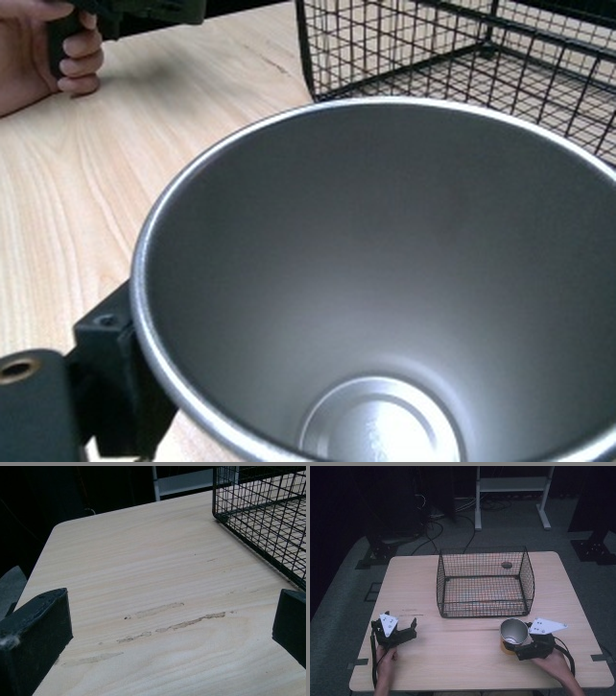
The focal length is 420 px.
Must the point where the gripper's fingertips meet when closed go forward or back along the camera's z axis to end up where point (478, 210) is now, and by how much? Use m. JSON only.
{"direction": "back", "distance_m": 0.022}

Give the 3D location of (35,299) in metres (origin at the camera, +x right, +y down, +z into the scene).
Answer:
(-0.132, 0.033, 0.213)

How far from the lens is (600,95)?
0.317 metres

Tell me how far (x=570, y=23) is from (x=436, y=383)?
49.3cm

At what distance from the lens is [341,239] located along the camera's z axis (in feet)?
0.347

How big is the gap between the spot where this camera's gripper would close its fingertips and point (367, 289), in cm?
1.3

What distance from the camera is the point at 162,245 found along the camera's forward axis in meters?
0.064

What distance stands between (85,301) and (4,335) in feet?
0.113

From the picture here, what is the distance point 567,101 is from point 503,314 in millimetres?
304

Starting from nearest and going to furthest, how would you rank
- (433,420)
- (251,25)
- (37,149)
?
(433,420), (37,149), (251,25)

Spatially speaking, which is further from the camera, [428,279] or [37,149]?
[37,149]

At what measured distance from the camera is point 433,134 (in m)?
0.084

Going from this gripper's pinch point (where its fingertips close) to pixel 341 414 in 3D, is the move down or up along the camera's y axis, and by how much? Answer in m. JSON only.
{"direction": "down", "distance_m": 0.047}

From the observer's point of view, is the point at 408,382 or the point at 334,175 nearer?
the point at 334,175

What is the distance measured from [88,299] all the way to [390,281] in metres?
0.160

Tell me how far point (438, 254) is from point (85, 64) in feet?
1.207

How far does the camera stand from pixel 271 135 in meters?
0.082

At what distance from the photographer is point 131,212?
0.840ft

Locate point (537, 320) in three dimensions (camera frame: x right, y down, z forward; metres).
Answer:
(0.047, 0.018, 0.081)

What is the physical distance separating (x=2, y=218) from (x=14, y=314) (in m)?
0.083

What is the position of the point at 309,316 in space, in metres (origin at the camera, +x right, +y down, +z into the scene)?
(0.000, 0.023, 0.113)

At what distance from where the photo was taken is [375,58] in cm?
39.9

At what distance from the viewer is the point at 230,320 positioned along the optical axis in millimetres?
84

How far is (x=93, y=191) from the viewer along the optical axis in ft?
0.898

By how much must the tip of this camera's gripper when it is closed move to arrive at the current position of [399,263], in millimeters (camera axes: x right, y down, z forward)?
(7, 2, 1)

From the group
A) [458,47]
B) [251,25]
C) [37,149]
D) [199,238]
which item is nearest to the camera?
[199,238]
